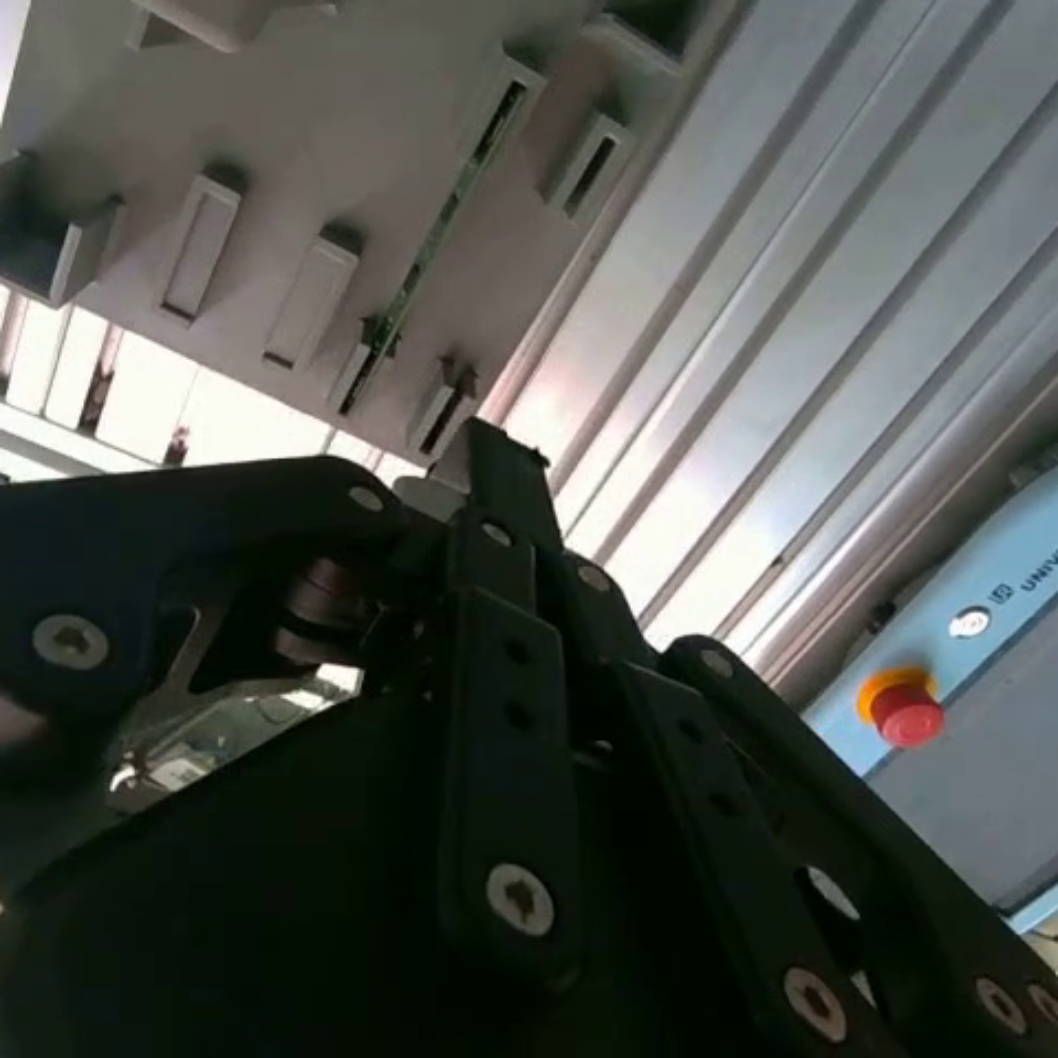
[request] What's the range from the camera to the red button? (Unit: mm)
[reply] 389 mm
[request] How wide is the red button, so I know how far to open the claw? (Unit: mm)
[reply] 30 mm
